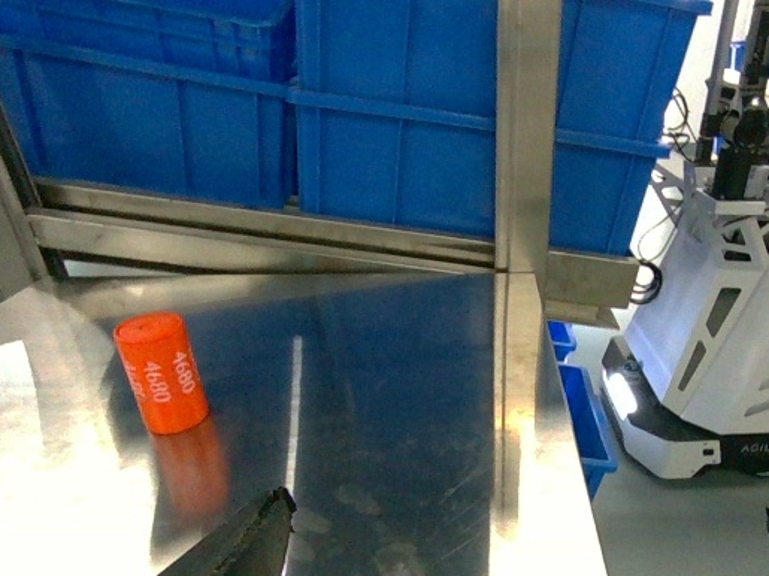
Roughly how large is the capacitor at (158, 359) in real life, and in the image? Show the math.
Physical span ≈ 9.3 cm
Edges: (143, 315), (183, 432)
Span in pixels = √((183 - 143)² + (432 - 315)²) = 124 px
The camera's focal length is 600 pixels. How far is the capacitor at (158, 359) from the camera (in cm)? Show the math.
Depth = focal length × physical span / span in pixels = 600 × 9.3 / 124 = 45.0 cm
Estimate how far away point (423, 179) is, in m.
0.772
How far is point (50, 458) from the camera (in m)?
0.428
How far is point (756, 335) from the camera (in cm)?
142.6
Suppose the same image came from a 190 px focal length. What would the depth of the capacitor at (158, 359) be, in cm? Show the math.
Depth = focal length × physical span / span in pixels = 190 × 9.3 / 124 = 14.3 cm
